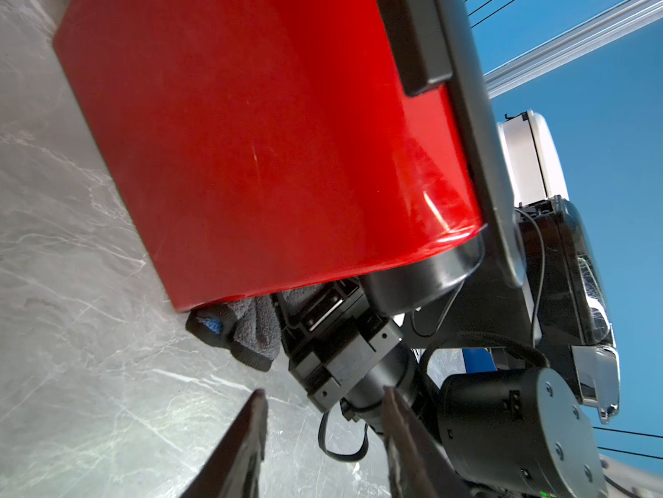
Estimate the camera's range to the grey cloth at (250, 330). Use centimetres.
17.6
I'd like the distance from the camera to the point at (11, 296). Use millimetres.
138
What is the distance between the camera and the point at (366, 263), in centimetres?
10.8
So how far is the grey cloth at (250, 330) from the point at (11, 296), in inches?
4.7
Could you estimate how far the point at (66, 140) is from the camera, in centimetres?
16.5
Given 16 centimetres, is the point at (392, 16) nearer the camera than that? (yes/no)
yes
